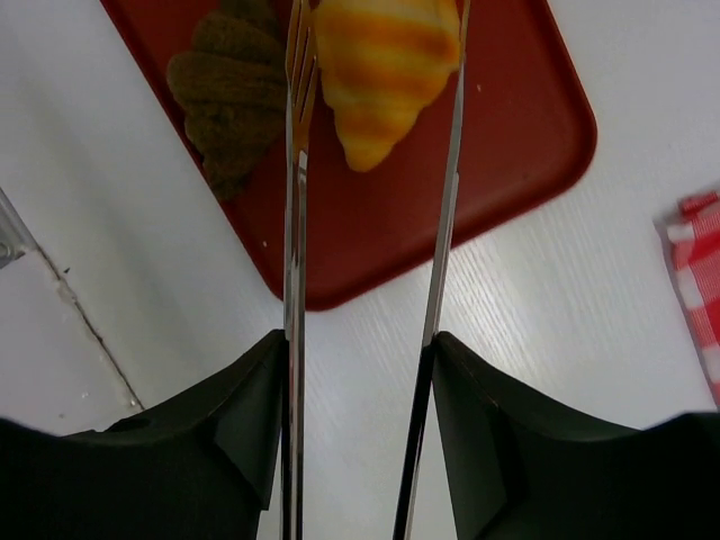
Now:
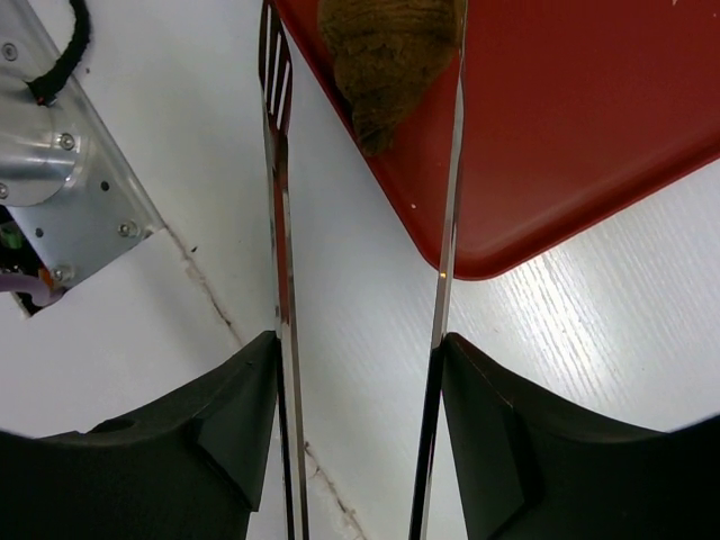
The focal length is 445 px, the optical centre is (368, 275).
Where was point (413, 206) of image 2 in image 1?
[265, 244]
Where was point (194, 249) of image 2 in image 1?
[66, 270]
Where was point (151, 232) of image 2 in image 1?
[23, 252]
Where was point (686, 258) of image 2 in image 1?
[492, 300]
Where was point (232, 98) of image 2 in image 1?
[101, 136]
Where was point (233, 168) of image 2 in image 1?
[103, 199]
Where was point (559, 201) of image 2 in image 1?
[388, 247]
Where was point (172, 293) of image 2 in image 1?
[45, 310]
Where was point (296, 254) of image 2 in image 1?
[161, 280]
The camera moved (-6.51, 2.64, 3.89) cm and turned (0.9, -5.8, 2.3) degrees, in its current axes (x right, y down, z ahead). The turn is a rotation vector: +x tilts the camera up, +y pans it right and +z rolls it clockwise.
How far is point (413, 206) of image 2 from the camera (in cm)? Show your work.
Same point in image 1: (265, 244)
Lens distortion: small
With the camera's turn undone = (265, 244) rotated by (-0.9, 5.8, -2.3) degrees = (311, 255)
Parallax in x = 311 - 413 = -102 px
Pixels from centre = 311 - 368 = -57 px
Depth = (focal length * move right - pixels from centre * move ahead) / parallax = (445 * (-6.51) - (-57) * 3.89) / (-102) = (-2896.95 - (-221.73)) / (-102) = -2675.22 / (-102) = 26.2 cm
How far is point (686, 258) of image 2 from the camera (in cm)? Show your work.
Same point in image 1: (492, 300)
Lens distortion: small
With the camera's turn undone = (492, 300) rotated by (-0.9, 5.8, -2.3) degrees = (543, 302)
Parallax in x = 543 - 686 = -143 px
Pixels from centre = 543 - 368 = 175 px
Depth = (focal length * move right - pixels from centre * move ahead) / parallax = (445 * (-6.51) - 175 * 3.89) / (-143) = (-2896.95 - 680.75) / (-143) = -3577.7 / (-143) = 25.0 cm
